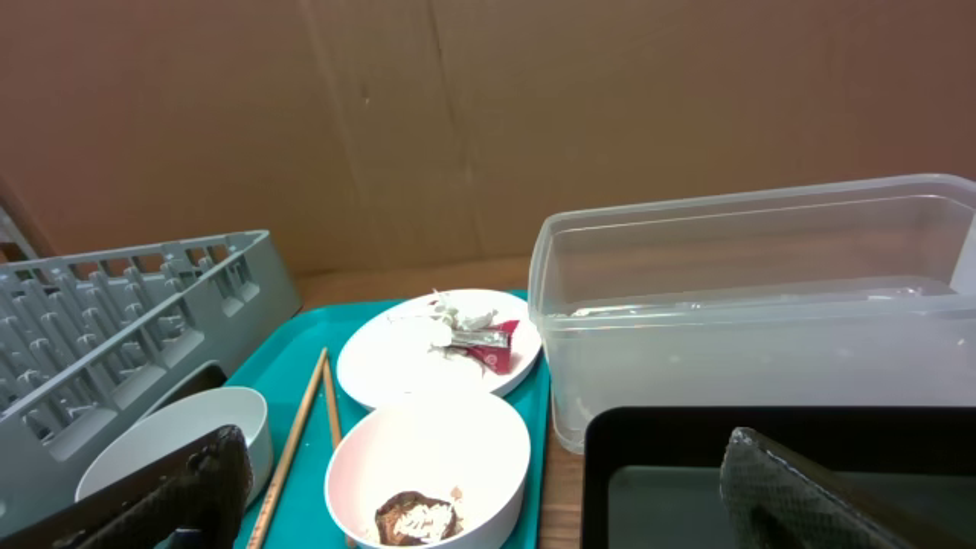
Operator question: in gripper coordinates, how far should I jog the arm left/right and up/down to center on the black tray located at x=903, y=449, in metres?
right 0.224, down 0.124
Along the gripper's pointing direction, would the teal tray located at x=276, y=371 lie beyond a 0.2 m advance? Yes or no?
yes
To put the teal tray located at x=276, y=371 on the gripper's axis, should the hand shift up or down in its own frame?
down
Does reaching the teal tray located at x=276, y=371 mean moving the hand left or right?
left
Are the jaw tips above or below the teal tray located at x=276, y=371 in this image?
below
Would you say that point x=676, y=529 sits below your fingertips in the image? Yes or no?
yes
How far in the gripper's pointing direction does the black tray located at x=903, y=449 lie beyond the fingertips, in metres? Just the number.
0.130
